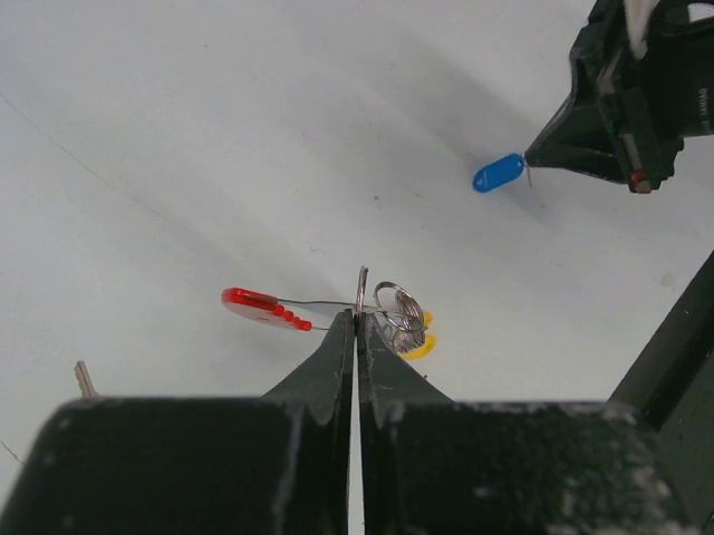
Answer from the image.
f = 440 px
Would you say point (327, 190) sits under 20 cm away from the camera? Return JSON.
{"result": false}
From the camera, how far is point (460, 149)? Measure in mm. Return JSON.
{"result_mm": 388}
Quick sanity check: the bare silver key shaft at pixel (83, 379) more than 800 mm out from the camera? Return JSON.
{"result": false}
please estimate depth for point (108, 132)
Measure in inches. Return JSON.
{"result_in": 15.0}
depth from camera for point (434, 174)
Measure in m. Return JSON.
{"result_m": 0.381}
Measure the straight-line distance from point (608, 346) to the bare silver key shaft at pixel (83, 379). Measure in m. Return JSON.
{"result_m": 0.412}
